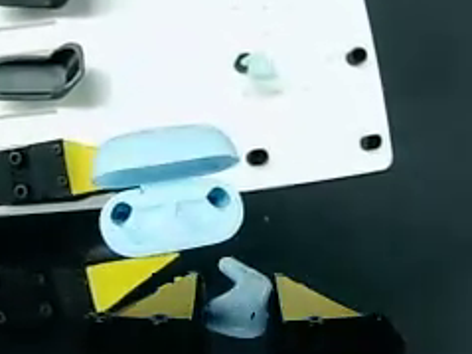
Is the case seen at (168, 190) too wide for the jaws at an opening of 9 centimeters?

No

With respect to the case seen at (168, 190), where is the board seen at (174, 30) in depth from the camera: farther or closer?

farther

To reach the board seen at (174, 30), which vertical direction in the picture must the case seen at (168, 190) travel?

up

